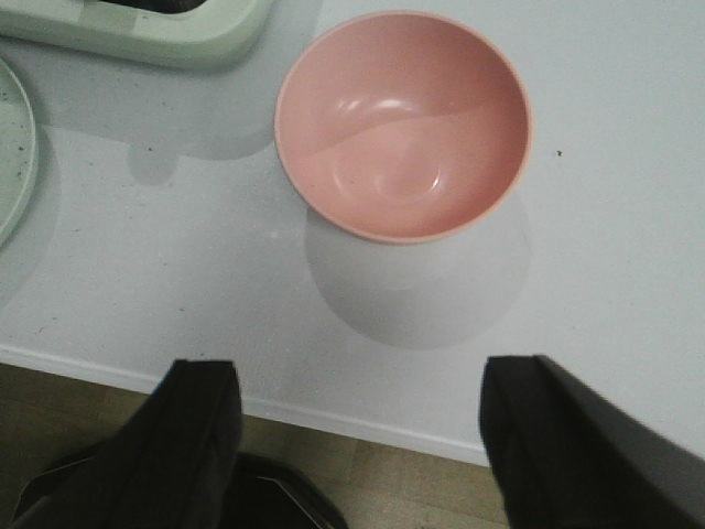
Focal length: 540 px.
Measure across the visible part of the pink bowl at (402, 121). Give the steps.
True size ≈ 12.9 cm
Edge pixels: (316, 40), (487, 211)
Size in the image = √((487 - 316)² + (211 - 40)²) = 242 px
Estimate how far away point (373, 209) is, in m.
0.321
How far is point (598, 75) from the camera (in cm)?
35.8
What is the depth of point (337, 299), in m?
0.319
